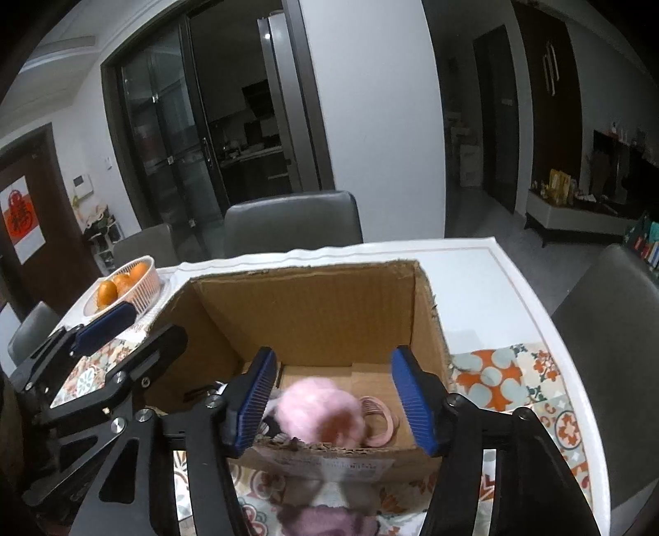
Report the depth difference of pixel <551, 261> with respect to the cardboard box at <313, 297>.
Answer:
~47.5 inches
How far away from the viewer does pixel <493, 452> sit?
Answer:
~6.8 inches
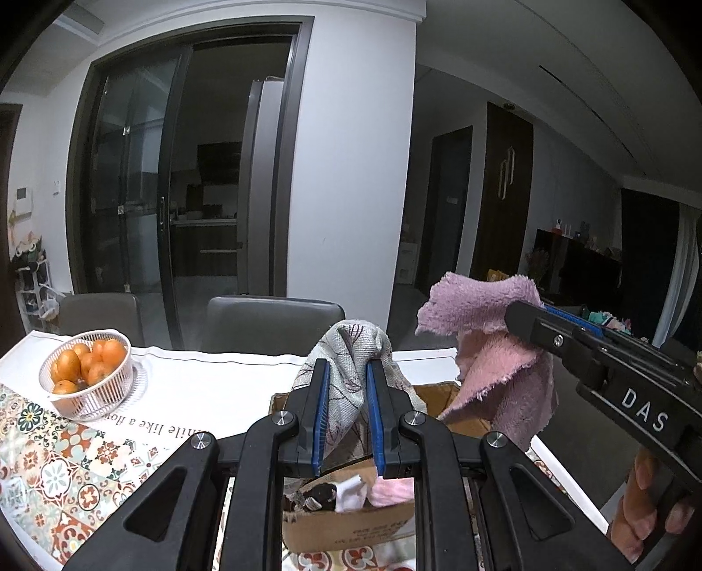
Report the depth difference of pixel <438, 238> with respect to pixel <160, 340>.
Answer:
~63.4 inches
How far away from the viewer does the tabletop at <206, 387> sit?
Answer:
~18.3 inches
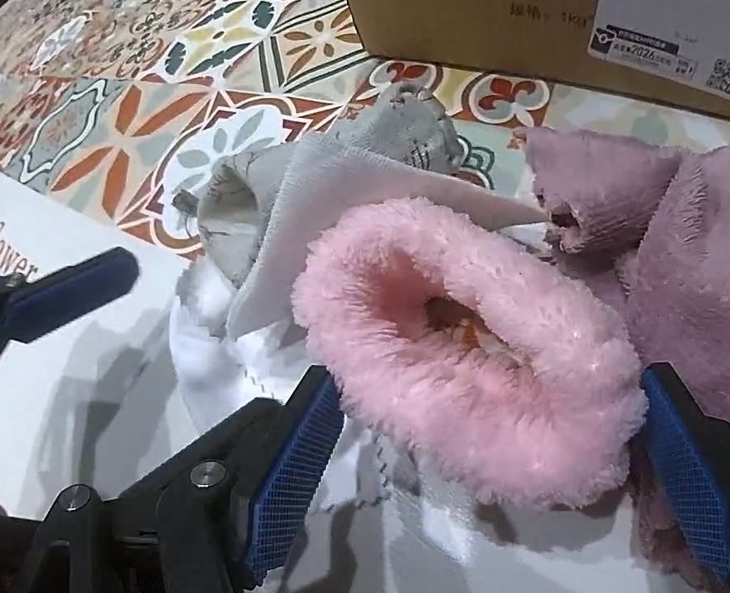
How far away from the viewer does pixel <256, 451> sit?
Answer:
~3.6 inches
